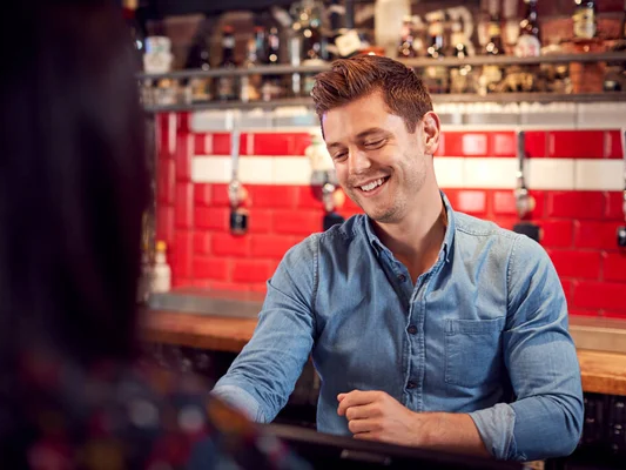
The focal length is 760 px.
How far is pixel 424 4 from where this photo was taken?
11.5 ft

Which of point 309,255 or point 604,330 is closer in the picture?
point 309,255

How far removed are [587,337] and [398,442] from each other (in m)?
1.70

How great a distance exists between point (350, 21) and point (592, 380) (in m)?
1.98

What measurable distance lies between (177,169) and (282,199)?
0.66 metres

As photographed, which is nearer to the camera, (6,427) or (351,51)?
(6,427)

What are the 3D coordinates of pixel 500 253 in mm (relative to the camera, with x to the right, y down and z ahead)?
(409, 40, 1647)

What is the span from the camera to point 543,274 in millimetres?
1595

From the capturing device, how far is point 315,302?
1685mm

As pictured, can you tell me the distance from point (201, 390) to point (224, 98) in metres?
3.29

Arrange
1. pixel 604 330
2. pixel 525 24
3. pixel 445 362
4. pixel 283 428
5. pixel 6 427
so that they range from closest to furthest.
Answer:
pixel 6 427, pixel 283 428, pixel 445 362, pixel 604 330, pixel 525 24

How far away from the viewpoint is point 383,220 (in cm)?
169

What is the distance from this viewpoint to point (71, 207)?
528 mm

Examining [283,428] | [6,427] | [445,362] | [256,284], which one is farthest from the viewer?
[256,284]

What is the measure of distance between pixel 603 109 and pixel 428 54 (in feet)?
2.56

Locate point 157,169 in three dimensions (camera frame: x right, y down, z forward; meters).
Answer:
(-0.83, -0.35, 4.08)

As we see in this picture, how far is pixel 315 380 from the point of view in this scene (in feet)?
9.62

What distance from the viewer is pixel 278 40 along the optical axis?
12.5 feet

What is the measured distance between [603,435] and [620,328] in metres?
0.48

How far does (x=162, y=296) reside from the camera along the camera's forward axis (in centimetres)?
373

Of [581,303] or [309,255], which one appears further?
[581,303]

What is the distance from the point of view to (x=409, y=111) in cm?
171

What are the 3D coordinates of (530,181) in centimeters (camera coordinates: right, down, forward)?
(94, -23, 326)
